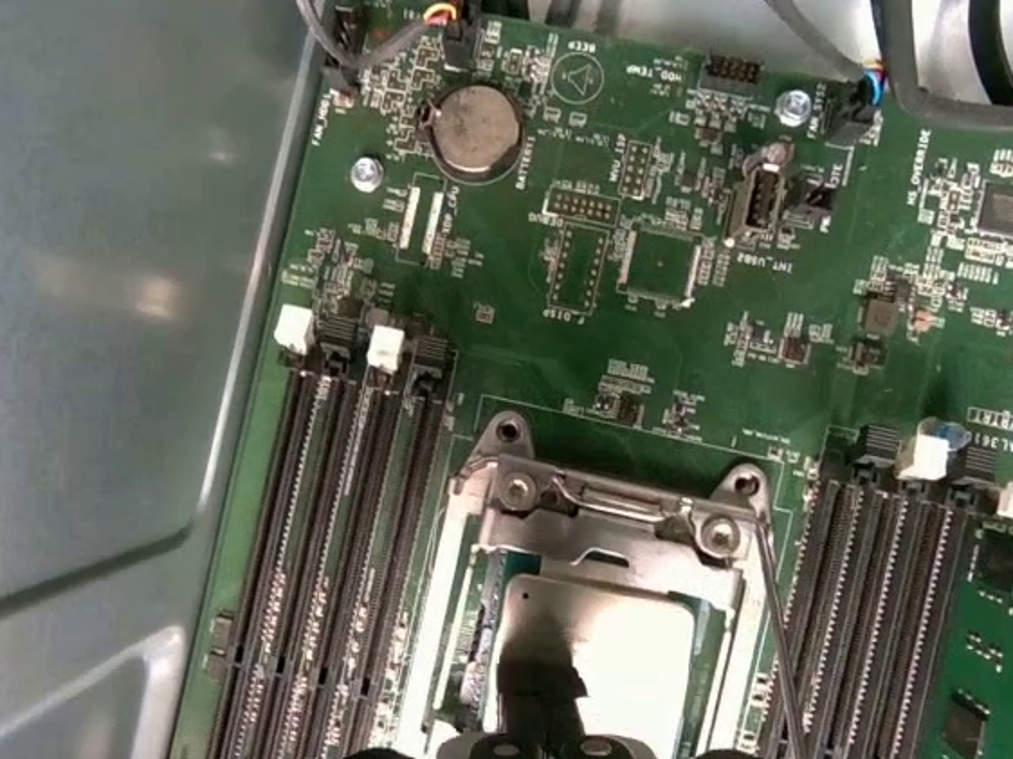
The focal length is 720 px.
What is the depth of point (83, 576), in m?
0.123
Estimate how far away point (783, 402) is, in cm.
16.4
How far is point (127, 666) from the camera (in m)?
0.154
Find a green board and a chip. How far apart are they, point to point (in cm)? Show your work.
Green board: pixel (583, 282), depth ≈ 16.7 cm
Chip: pixel (1008, 202), depth ≈ 16.1 cm
Gap across the image ≈ 9.8 cm
Depth gap = 16.7 − 16.1 = 0.6 cm
Total distance = √(gap across the image² + depth gap²) = √(9.8² + 0.6²) = 9.8 cm
